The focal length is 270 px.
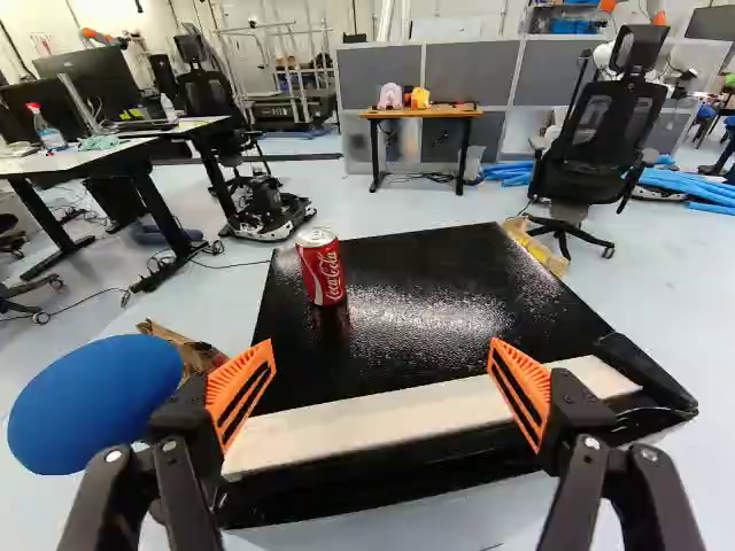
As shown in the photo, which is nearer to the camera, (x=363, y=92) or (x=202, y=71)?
(x=202, y=71)

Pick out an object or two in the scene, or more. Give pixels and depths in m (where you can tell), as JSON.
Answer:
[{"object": "red drink can", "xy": [320, 265], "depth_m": 0.368}, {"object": "brown bag", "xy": [183, 346]}]

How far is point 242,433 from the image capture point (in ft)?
0.89

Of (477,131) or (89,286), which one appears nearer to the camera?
(89,286)

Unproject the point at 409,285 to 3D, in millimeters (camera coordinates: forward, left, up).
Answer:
(440, -49, 2)

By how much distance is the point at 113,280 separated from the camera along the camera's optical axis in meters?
1.87

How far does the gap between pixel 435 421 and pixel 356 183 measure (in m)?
3.10

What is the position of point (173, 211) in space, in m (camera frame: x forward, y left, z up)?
(2.694, 2.022, 0.741)

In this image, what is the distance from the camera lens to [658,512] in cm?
8.0

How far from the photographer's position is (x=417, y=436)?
263mm

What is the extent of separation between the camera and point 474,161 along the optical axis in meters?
2.81

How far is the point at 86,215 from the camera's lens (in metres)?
2.77

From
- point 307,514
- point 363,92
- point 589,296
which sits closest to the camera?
point 307,514

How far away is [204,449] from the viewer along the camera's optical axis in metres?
0.11

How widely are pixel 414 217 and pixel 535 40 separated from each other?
1.88 m

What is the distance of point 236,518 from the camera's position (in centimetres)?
22.9

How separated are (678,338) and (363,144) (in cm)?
303.6

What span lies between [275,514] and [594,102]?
191.8 centimetres
